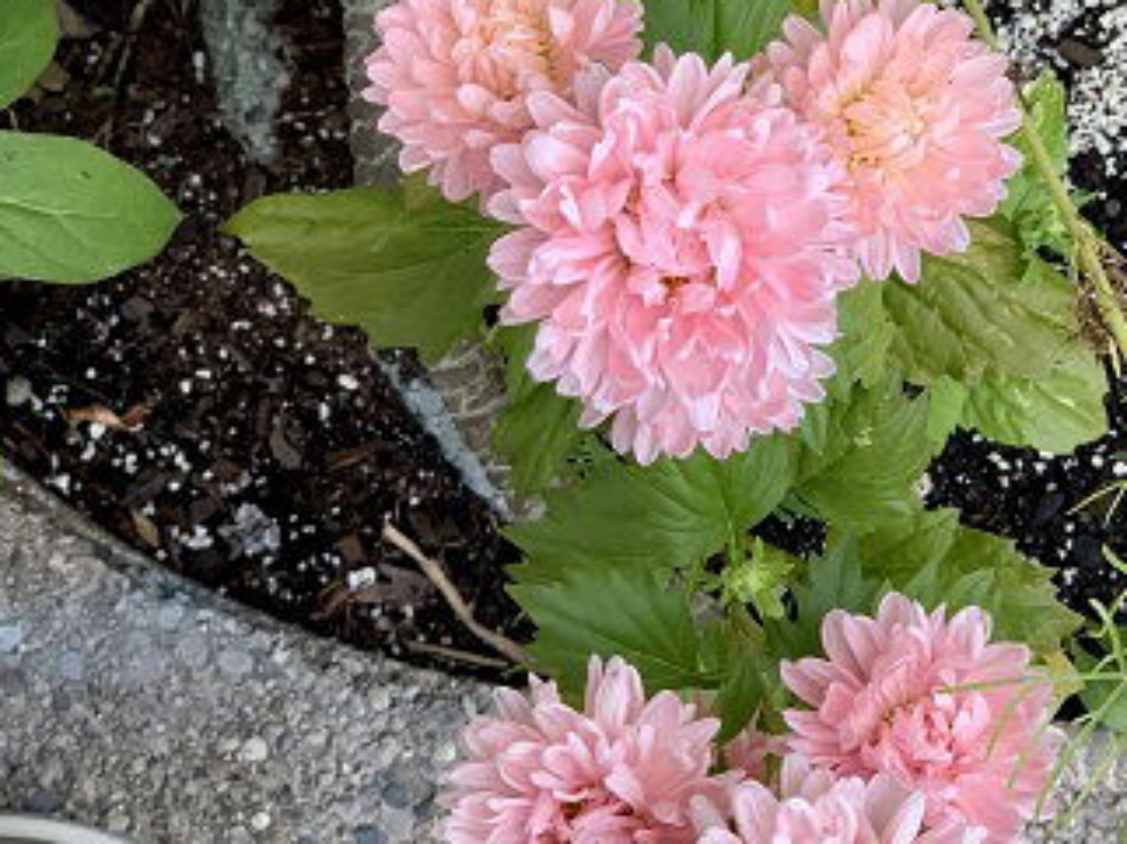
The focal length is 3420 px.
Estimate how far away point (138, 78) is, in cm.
109.2
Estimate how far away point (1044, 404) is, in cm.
89.4
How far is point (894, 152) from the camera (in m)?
0.73
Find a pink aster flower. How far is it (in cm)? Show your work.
Position in the image: (673, 257)
Opposite edges: (621, 71), (729, 453)
Size in the image = sqrt((729 - 621)**2 + (453 - 71)**2) = 397 px
Actual size ~ 8.0 cm
Distance from the camera = focal length * actual size / size in the image = 3420 * 8.0 / 397 = 68.9 cm
